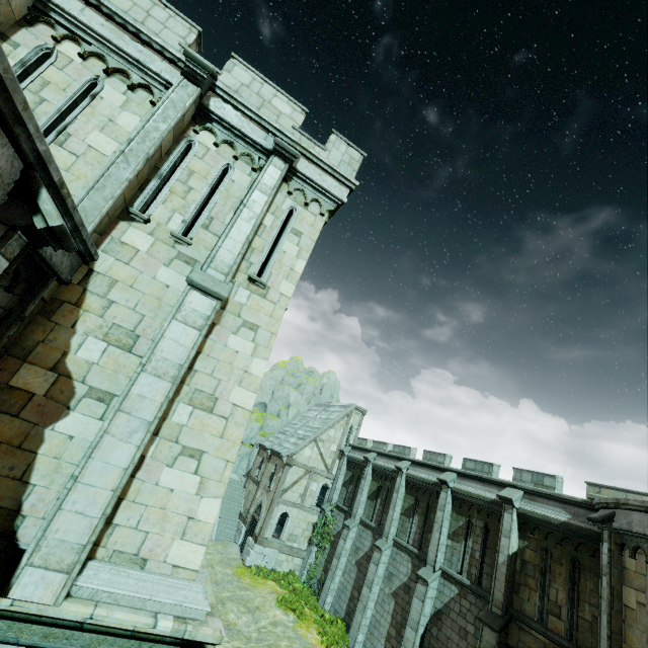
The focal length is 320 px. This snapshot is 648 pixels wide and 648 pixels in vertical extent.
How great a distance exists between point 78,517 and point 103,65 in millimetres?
9370

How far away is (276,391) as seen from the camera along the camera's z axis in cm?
4344

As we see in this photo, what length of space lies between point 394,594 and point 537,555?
26.7 feet

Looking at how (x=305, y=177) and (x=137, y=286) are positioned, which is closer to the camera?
(x=137, y=286)

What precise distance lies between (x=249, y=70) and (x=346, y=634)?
1006 inches

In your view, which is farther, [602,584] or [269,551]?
[269,551]

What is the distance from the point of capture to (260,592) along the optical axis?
1955 cm

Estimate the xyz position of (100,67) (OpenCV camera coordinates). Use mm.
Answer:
(-5114, -5880, 7422)

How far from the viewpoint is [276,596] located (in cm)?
1938

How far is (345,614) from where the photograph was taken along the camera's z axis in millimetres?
18844

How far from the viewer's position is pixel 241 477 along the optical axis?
33938 millimetres

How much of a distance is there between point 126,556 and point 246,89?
10815 millimetres

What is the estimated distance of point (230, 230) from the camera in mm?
7590

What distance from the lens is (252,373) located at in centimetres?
733

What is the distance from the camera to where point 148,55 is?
25.3 ft

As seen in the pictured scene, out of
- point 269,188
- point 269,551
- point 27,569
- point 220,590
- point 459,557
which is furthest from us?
point 269,551

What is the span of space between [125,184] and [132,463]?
5.33 m

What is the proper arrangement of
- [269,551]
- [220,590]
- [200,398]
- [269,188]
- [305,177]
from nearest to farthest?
1. [200,398]
2. [269,188]
3. [305,177]
4. [220,590]
5. [269,551]

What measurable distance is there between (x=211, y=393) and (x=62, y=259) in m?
3.56

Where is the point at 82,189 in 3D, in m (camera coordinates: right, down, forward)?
(-5.03, -2.79, 6.75)

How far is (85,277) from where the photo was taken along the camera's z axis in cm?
636

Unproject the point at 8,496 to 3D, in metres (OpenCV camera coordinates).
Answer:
(-4.94, 2.70, 5.07)

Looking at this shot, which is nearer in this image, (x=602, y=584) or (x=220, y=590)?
(x=602, y=584)
